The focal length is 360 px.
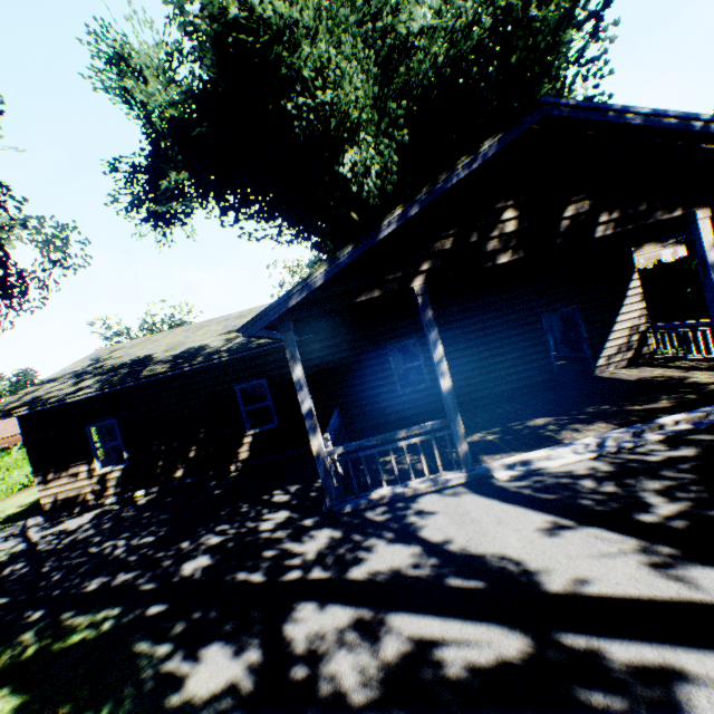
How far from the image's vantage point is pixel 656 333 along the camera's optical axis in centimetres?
1085

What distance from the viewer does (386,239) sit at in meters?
6.27

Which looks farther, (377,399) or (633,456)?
(377,399)

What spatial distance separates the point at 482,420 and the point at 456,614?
21.3 ft

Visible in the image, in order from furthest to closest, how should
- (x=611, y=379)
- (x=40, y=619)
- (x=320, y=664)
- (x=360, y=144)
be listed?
(x=360, y=144) → (x=611, y=379) → (x=40, y=619) → (x=320, y=664)

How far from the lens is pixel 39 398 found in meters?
10.9

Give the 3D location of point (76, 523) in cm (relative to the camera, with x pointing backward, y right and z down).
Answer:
(-1041, -818, 487)

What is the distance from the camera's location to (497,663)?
296 cm

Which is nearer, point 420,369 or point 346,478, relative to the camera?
point 346,478

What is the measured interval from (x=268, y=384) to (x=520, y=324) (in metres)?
8.20

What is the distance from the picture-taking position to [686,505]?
13.9 feet

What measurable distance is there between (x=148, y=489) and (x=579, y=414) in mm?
12509

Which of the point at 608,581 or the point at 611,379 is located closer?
the point at 608,581

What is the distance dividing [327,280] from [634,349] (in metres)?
10.5

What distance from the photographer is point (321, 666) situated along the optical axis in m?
3.38

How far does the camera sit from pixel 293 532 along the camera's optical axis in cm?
624

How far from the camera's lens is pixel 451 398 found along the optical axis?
633 centimetres

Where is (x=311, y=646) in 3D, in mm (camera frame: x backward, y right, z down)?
(-3650, -462, 2960)

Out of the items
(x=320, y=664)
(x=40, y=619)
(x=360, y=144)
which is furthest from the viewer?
(x=360, y=144)

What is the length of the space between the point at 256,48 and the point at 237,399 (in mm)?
14060

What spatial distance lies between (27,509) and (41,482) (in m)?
4.65

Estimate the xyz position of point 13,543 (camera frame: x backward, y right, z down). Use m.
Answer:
(-10.08, -9.68, 5.28)

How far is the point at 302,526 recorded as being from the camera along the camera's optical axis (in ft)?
21.0
